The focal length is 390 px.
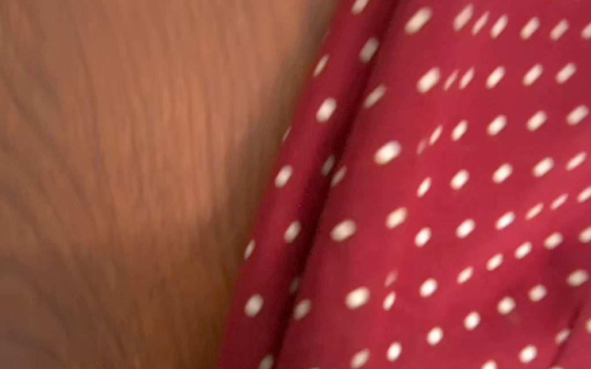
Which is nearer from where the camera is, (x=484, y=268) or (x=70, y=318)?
(x=70, y=318)

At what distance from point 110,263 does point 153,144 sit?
30 mm

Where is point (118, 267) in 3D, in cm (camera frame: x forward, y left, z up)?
(9.4, 4.5, -2.0)

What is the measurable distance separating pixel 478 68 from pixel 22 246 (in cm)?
12.6

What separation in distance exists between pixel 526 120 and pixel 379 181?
0.181 feet

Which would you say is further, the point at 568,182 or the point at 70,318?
the point at 568,182

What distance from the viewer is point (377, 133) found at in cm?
9.3

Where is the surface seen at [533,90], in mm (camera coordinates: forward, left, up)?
(117, -68, 25)

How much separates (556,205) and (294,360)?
8.9cm

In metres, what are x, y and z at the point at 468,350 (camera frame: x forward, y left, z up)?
(0.111, -0.048, -0.044)

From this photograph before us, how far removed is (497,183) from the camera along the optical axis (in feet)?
0.369

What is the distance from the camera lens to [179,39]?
9.9 centimetres

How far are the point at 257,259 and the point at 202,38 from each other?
0.056 m

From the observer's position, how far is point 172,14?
99 millimetres

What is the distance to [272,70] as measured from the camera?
0.106 metres

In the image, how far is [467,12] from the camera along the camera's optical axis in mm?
101

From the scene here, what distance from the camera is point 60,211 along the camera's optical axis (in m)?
0.090

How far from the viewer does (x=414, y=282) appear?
0.106 metres

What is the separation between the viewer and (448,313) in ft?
0.361

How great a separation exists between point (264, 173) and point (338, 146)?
0.021 metres

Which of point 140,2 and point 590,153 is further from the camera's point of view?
point 590,153
